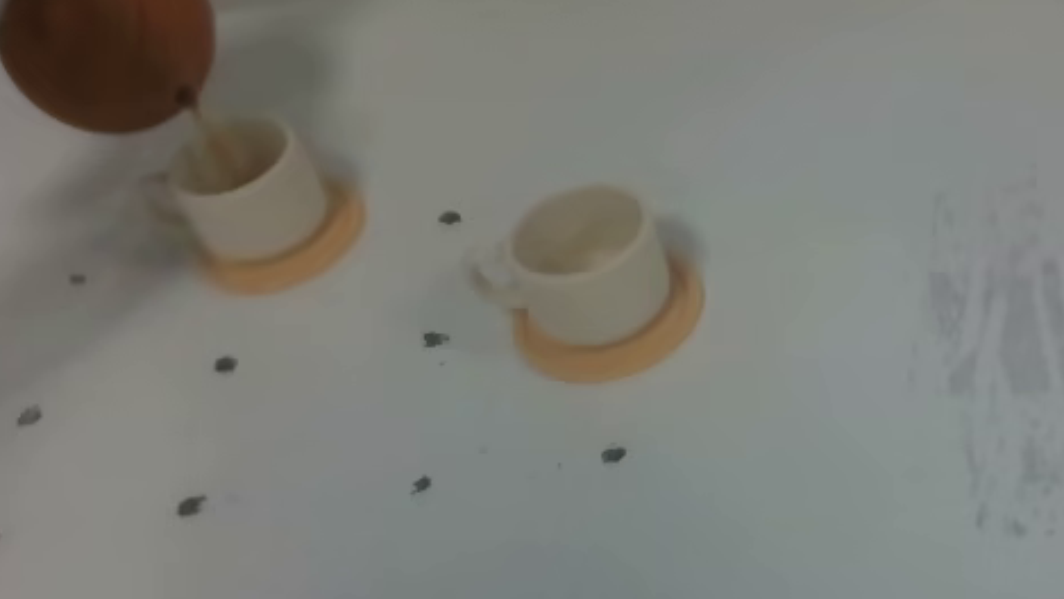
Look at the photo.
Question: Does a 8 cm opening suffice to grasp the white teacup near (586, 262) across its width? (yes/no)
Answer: yes

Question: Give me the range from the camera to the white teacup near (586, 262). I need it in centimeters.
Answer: around 52.2 cm

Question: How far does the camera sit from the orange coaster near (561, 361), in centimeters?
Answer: around 50.6 cm

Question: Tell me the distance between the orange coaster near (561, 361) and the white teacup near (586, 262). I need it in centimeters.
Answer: around 4.3 cm

